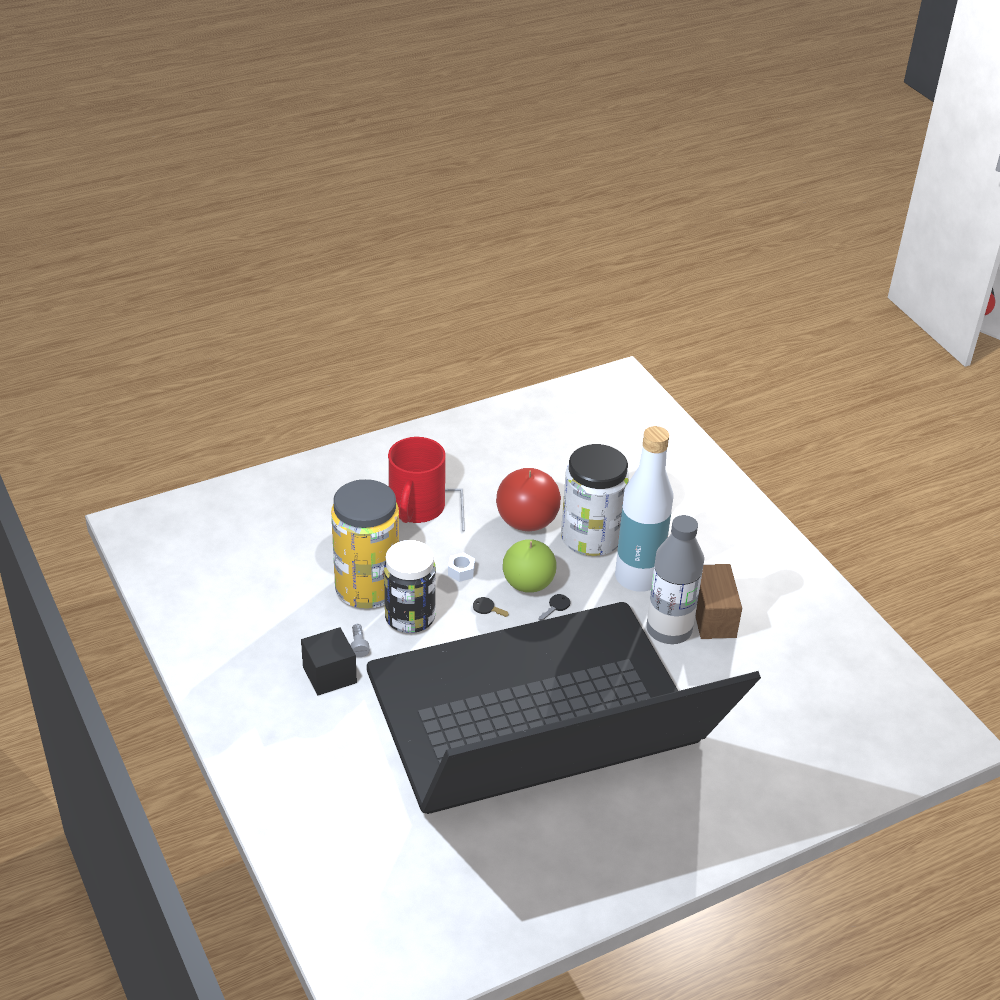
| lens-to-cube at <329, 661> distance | 1.8 m |
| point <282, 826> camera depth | 1.7 m |
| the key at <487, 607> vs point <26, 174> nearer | the key at <487, 607> |
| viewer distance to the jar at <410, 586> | 1.9 m |
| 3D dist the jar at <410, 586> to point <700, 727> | 0.4 m |
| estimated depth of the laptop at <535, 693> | 1.8 m |
